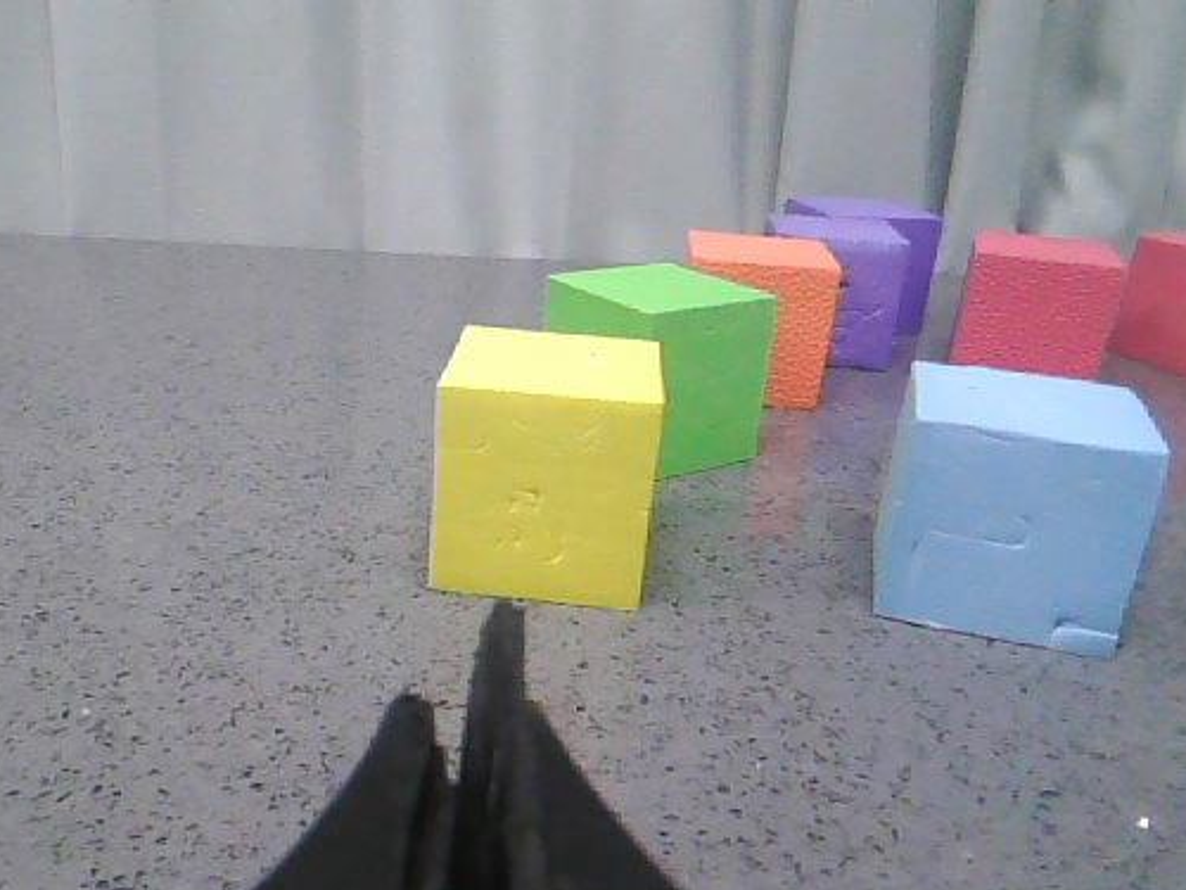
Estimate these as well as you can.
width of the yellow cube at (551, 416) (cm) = 5.9
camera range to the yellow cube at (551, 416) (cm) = 30.6
